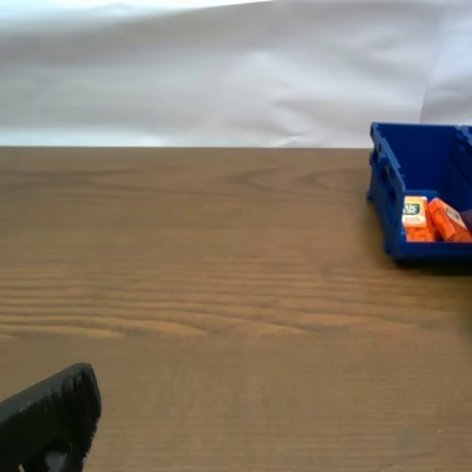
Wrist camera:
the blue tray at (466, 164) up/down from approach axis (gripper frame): Down 53 mm
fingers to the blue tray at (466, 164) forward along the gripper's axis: 359 mm
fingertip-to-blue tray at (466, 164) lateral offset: Right 151 mm
